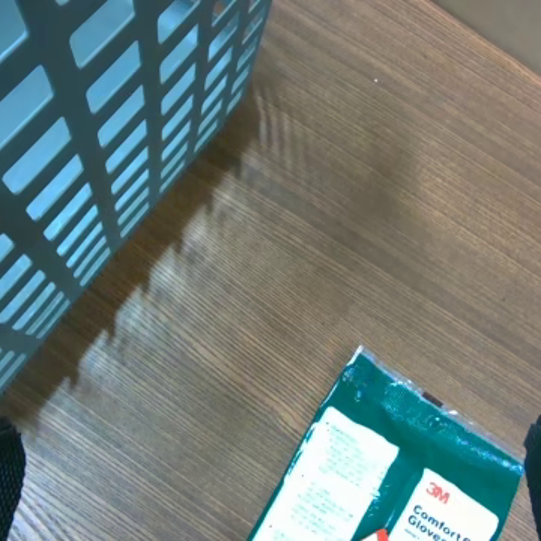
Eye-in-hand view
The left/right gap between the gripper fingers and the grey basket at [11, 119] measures 2.8 inches to the left.
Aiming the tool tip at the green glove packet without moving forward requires 2.9 inches to the right and 6.8 inches down.
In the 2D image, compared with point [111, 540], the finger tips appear higher.
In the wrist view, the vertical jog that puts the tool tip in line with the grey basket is 2.0 inches up.
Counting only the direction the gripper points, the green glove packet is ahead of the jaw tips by 5.7 inches.
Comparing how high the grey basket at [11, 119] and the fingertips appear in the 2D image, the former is higher.
